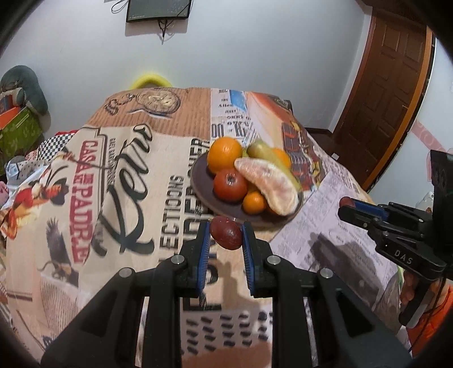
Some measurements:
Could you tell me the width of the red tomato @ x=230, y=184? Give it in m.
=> 0.048 m
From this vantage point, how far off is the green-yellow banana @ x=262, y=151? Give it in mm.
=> 253 mm
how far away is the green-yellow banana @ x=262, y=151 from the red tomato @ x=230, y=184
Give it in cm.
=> 7.1 cm
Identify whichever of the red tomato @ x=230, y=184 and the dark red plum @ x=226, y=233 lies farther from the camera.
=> The red tomato
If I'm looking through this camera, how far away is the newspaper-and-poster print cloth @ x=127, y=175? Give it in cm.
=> 24.2 cm
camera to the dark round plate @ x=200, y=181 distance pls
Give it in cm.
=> 26.5 cm
